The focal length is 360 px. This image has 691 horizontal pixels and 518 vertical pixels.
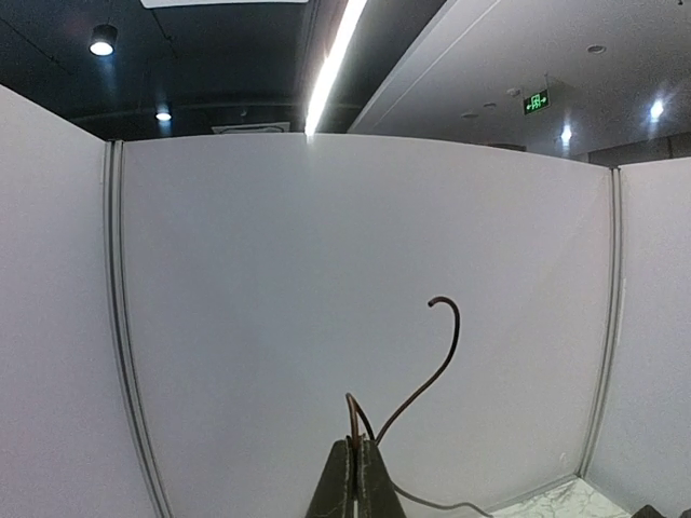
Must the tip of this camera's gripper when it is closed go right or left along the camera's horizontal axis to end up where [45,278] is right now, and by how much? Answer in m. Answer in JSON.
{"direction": "left", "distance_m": 0.426}

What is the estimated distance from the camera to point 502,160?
0.747 metres

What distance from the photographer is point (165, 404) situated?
633 mm

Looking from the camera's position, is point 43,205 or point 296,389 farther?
point 296,389

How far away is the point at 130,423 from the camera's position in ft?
1.965

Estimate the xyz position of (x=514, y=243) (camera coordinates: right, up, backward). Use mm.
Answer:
(366, 51, -767)

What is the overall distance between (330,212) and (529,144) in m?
3.723

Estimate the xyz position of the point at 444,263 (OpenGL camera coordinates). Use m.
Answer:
(0.189, 0.005, -0.732)

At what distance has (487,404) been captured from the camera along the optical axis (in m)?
0.785

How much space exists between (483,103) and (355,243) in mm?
2834

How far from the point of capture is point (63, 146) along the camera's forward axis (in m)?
0.418

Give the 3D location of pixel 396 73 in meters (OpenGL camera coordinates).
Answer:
(0.349, 1.502, -2.569)

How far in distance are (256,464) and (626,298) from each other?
3.399 feet

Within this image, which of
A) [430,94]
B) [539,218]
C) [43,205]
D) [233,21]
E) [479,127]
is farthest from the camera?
[479,127]

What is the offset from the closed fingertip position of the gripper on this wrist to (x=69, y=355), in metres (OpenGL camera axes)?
(-0.429, -0.082, -0.334)

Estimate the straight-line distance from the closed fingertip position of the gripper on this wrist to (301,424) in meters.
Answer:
0.668

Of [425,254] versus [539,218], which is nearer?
[425,254]

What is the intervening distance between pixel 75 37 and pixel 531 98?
4105mm

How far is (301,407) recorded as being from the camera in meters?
0.691

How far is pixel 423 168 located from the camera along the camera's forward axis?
0.709 meters

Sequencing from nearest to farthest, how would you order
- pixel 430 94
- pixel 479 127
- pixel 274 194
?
pixel 274 194, pixel 430 94, pixel 479 127

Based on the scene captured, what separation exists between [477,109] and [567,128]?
0.963m

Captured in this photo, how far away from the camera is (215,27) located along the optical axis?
247.6 cm

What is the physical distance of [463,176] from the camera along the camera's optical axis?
28.68 inches

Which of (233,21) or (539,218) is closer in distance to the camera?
(539,218)

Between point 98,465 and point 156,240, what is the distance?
0.419 m

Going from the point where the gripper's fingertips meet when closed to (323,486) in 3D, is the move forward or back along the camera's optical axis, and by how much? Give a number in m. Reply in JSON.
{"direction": "back", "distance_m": 0.025}
